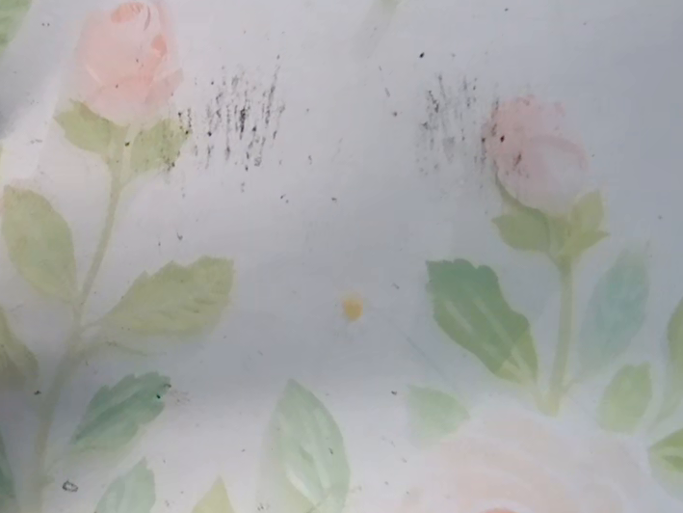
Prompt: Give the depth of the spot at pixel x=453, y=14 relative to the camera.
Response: It's about 11.6 inches away.

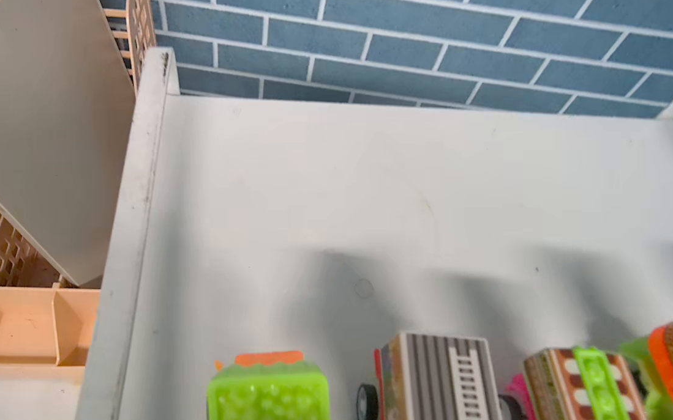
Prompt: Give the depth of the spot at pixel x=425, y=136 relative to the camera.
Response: It's about 8.9 inches away.

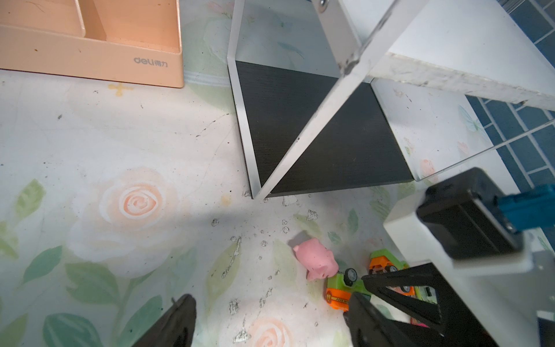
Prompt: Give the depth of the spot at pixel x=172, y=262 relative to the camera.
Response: It's about 7.0 inches away.

